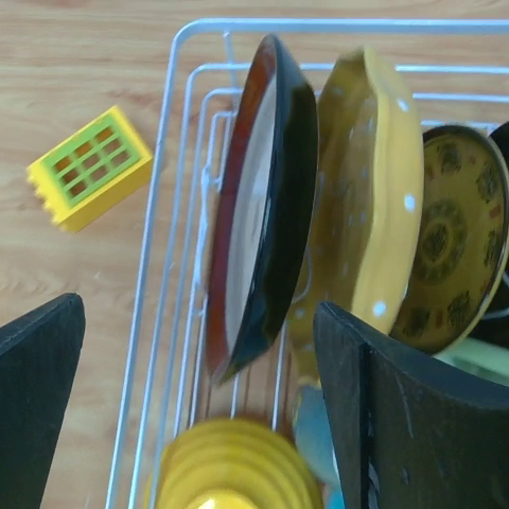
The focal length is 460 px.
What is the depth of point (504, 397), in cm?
7.1
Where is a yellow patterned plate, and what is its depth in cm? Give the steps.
Pixel: (467, 212)
Edge pixels: (439, 351), (477, 131)
Apparent size = √((477 - 439)² + (351 - 131)²) = 223 px
Real size ≈ 12.5 cm
Depth = focal length · real size / apparent size = 460 · 12.5 / 223 = 25.8 cm
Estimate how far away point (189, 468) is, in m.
0.291
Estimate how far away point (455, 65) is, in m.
0.398
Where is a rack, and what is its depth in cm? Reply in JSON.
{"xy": [501, 87], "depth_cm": 38.7}
